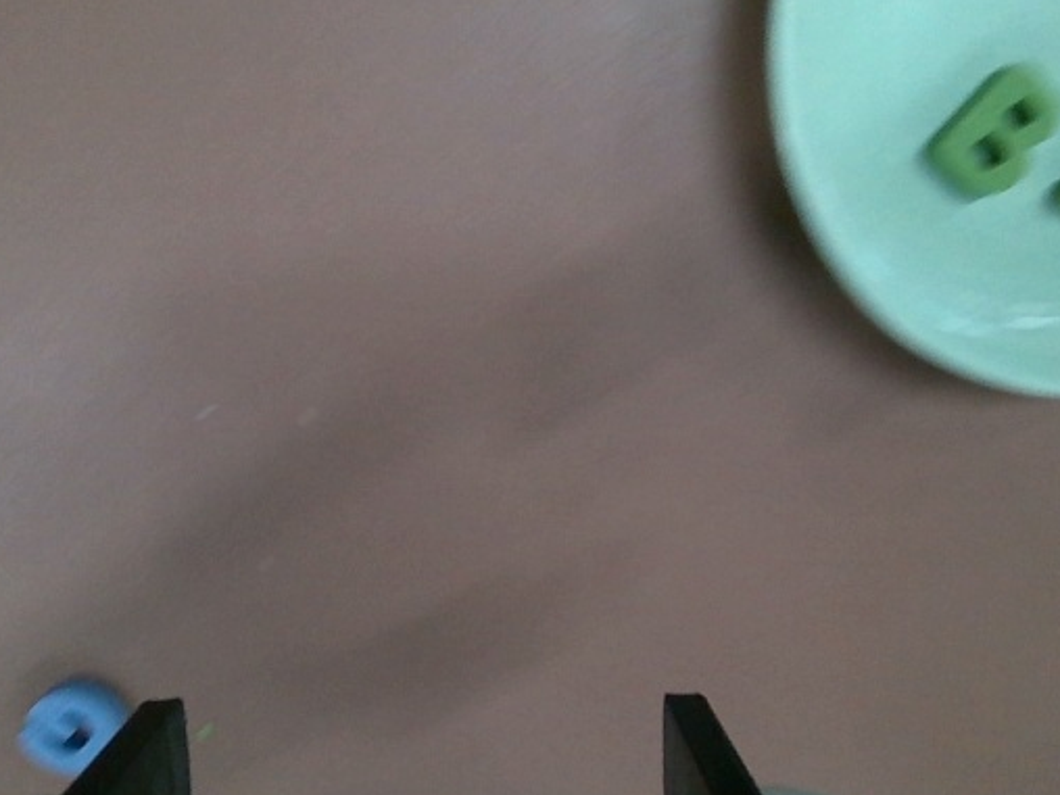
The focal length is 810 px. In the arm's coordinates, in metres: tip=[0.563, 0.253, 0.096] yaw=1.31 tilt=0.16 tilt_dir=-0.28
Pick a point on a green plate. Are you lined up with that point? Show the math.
Green plate: at (898, 7)
Spot straight below the gripper: (442, 517)
Offset right in the picture ≈ 0.127 m
Offset up in the picture ≈ 0.150 m
Picture right, in the arm's axes = (cos(yaw), sin(yaw)) = (cos(1.31), sin(1.31)) = (0.258, 0.966)
Picture up, in the arm's axes = (-sin(yaw), cos(yaw)) = (-0.966, 0.258)
Move = offset right × picture right + offset up × picture up = 0.127 × (0.258, 0.966) + 0.150 × (-0.966, 0.258) = (-0.112, 0.161) m
New position = tip + move = (0.563, 0.253) + (-0.112, 0.161) = (0.451, 0.414) m
Distance to move = √((-0.112)² + 0.161²) = 0.196 m
Lined up (within 0.02 m)? 0.196 ≥ 0.02, so no
